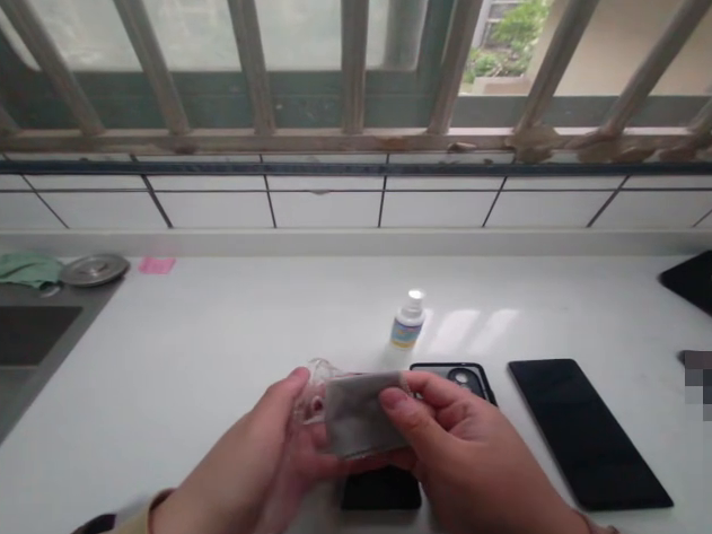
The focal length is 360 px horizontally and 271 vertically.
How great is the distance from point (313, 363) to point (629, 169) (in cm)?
48.5

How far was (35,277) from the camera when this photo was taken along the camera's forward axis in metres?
0.474

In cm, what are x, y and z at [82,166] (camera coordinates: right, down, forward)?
(-33.3, -16.2, 42.6)

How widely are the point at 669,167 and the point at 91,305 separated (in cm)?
75.5

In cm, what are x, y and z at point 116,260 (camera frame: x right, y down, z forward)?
(-34.9, -1.2, 50.8)

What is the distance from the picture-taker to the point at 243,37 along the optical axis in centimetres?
34.3

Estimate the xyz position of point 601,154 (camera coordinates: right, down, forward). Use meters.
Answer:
(0.284, -0.174, 0.441)

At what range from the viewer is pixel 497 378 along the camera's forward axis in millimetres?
380

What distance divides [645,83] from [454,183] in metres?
0.219

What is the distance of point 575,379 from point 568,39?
43.9 cm

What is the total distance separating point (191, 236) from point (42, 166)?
7.80 inches

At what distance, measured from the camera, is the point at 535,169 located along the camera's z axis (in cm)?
45.5

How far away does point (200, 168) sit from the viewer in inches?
17.04

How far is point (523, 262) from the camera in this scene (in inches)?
20.62

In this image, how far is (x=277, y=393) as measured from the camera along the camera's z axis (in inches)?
9.34

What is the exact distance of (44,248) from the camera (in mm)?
508

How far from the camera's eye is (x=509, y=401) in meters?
0.361

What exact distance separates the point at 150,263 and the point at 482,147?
0.496 m
